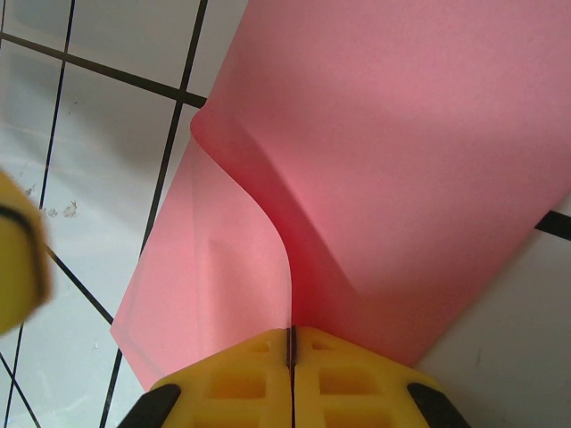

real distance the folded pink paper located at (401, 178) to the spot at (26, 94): 22.9 cm
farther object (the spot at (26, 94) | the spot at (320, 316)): the spot at (26, 94)
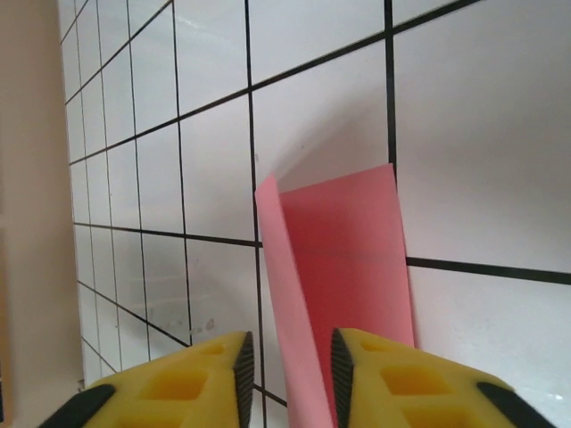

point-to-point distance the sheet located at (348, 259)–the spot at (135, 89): 30.6 cm
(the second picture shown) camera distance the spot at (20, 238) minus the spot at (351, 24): 41.6 cm
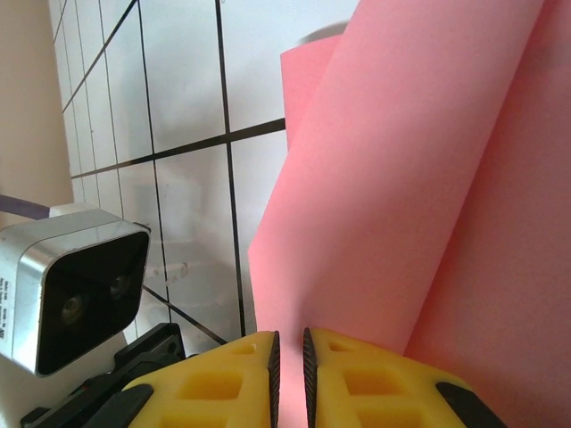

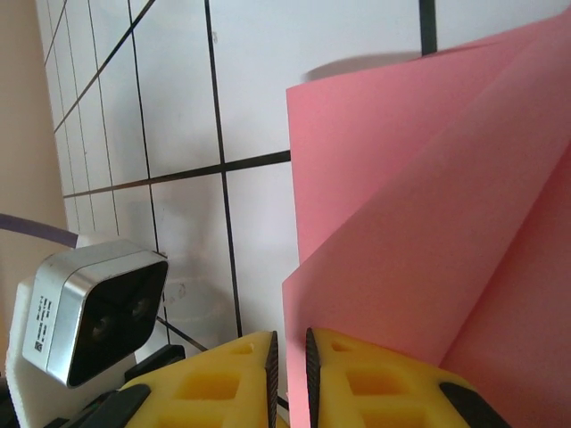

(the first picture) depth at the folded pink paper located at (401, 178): 7.9 cm
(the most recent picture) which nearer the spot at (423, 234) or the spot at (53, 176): the spot at (423, 234)
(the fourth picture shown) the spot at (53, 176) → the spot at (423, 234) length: 65.2 cm
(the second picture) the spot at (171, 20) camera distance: 29.7 cm
